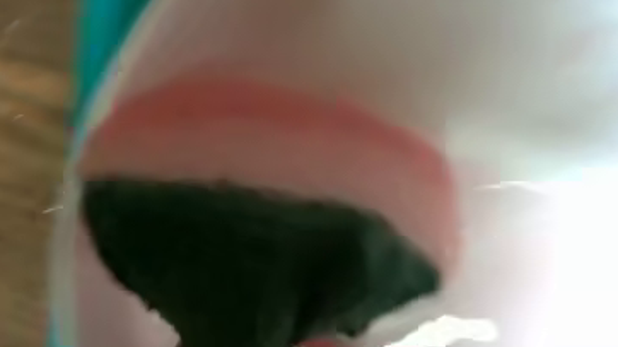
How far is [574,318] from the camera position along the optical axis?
0.12 m

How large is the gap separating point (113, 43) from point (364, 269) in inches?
2.54

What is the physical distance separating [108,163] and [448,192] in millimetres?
69

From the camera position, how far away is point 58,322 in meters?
0.13

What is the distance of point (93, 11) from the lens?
9.8cm

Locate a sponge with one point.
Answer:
(244,255)

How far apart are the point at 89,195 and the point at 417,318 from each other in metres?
0.07

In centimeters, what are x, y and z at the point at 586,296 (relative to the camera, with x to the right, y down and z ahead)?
(5.4, 2.4, 11.8)

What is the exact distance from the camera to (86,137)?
0.11 metres

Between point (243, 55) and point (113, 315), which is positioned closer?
point (243, 55)

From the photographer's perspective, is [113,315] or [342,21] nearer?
[342,21]

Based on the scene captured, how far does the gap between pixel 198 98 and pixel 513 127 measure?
5.9 centimetres

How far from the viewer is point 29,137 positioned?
11.0 centimetres

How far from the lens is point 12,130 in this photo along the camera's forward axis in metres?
0.11

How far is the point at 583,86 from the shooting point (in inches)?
4.03

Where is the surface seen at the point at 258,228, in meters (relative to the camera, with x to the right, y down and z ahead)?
(-0.009, 0.010, 0.101)

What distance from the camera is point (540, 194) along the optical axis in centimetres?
11.2
